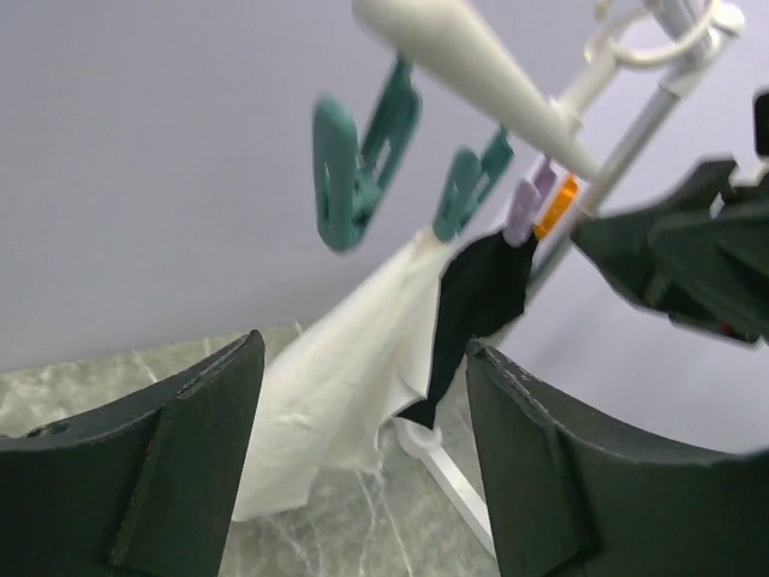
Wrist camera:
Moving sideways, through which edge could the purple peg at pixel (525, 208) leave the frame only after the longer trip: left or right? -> left
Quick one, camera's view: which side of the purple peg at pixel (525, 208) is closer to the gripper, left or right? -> left
